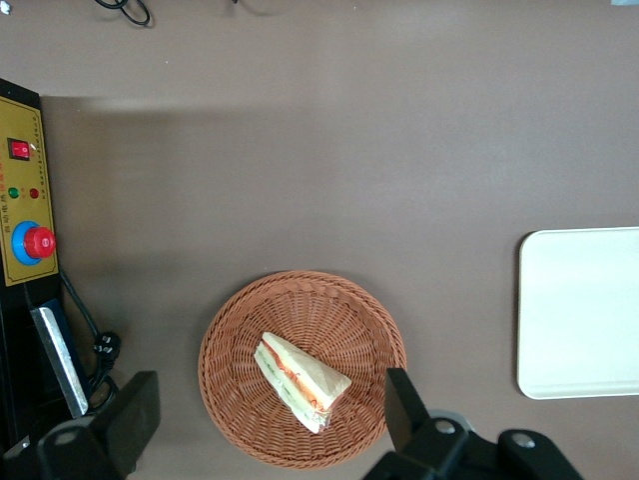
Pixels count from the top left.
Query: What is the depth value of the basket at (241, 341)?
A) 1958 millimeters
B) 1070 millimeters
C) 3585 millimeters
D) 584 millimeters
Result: D) 584 millimeters
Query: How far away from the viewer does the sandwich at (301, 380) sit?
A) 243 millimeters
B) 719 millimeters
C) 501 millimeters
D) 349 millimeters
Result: C) 501 millimeters
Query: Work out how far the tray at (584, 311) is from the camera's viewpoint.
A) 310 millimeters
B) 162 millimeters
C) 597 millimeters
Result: C) 597 millimeters
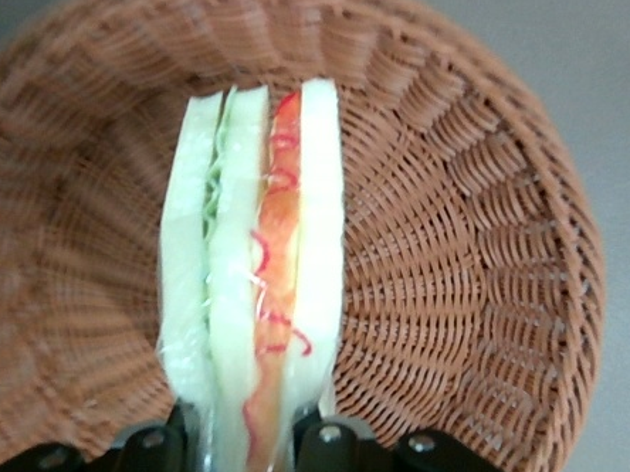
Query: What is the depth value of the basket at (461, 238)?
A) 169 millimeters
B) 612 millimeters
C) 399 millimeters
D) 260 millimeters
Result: D) 260 millimeters
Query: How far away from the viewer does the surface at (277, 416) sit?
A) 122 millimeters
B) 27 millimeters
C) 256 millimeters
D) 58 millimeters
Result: A) 122 millimeters
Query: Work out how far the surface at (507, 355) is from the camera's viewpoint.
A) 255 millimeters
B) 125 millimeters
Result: A) 255 millimeters
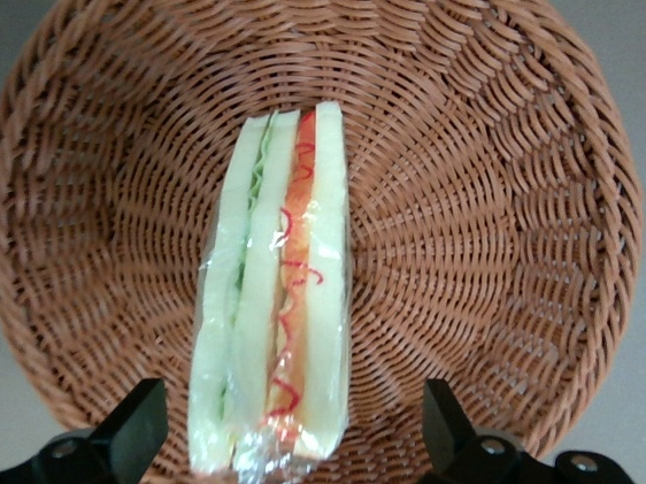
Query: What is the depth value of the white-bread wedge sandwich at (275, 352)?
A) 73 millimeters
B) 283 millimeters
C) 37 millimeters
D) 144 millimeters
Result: D) 144 millimeters
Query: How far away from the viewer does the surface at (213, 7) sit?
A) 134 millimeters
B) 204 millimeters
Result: B) 204 millimeters
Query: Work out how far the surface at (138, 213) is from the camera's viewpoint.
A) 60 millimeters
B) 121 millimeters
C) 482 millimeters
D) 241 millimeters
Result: D) 241 millimeters
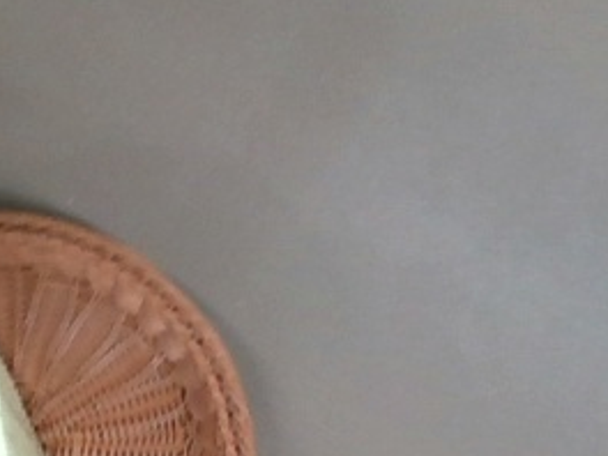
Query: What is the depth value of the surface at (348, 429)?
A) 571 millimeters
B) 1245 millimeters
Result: A) 571 millimeters
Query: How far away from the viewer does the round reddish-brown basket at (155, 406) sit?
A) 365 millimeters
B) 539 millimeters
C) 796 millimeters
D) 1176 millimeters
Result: B) 539 millimeters
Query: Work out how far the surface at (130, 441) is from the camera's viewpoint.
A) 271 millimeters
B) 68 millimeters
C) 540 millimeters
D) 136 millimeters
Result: C) 540 millimeters
